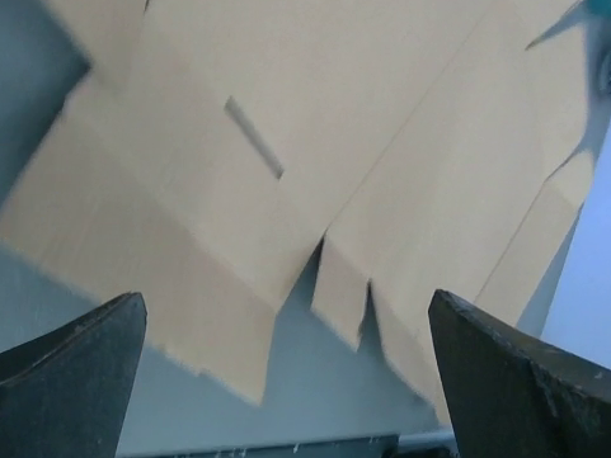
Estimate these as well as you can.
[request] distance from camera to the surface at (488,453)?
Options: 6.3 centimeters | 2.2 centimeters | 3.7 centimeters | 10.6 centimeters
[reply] 10.6 centimeters
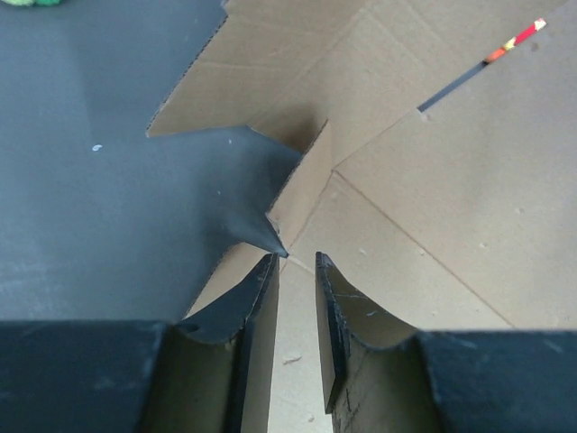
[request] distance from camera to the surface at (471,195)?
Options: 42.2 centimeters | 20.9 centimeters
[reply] 20.9 centimeters
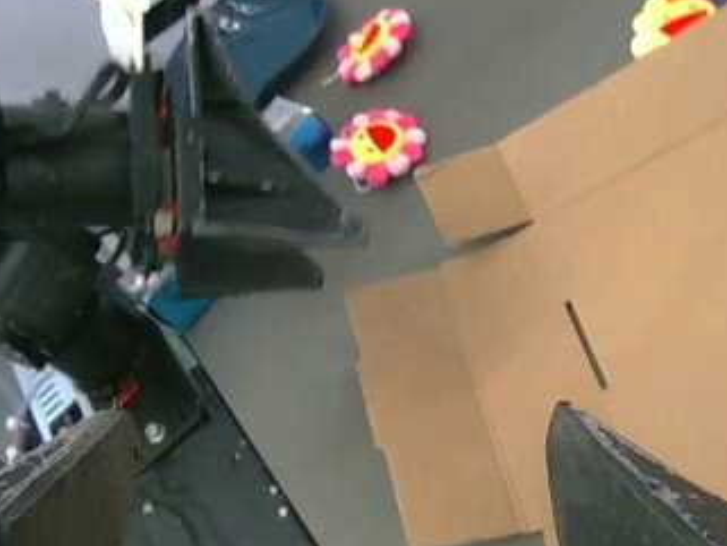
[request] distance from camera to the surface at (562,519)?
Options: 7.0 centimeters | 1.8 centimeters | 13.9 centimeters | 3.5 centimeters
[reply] 13.9 centimeters
